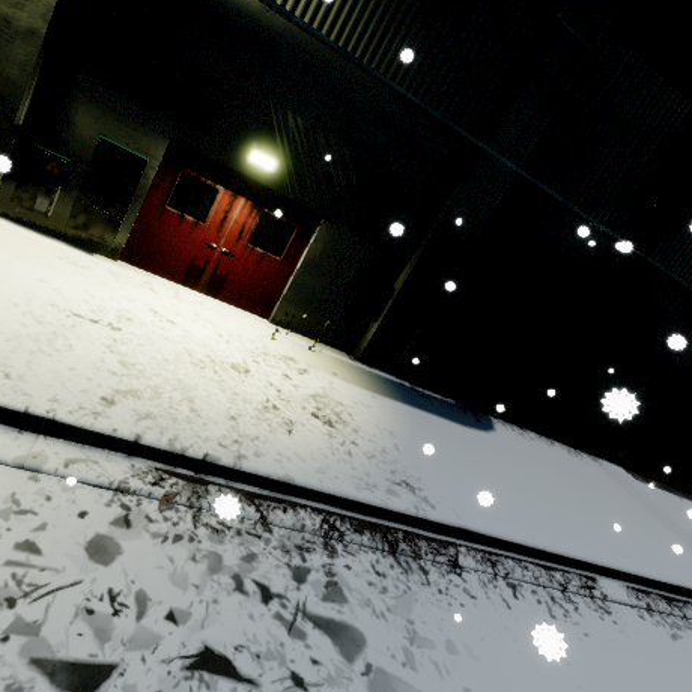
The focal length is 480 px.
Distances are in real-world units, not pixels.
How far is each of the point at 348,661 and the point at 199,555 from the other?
146 cm

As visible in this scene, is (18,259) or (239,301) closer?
(18,259)

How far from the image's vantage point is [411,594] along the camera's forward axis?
5.22 m

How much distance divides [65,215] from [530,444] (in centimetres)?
1062

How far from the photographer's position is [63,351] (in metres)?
5.13

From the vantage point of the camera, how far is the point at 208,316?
815 centimetres

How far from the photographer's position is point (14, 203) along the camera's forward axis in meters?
7.14

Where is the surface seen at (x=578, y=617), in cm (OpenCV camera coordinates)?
(292, 339, 660)

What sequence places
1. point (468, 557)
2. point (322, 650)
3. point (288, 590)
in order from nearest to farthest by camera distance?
1. point (322, 650)
2. point (288, 590)
3. point (468, 557)

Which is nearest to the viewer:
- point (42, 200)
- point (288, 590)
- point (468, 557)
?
point (288, 590)

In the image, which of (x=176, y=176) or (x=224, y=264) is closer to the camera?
(x=176, y=176)

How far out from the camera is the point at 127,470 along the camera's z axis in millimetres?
4429

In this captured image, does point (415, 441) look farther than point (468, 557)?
Yes

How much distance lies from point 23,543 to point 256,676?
190cm

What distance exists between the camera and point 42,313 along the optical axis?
18.2 ft

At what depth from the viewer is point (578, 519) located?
889 cm

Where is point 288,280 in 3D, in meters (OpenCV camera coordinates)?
(-1.16, -1.32, 9.35)

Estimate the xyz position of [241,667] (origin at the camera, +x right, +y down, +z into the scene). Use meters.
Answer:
(-0.75, 2.24, 3.57)

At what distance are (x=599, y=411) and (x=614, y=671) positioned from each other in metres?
8.52

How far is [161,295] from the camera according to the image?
7.89 m

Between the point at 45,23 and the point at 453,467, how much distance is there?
8.97m

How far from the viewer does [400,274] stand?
32.2ft

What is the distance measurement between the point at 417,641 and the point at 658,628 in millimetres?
4900
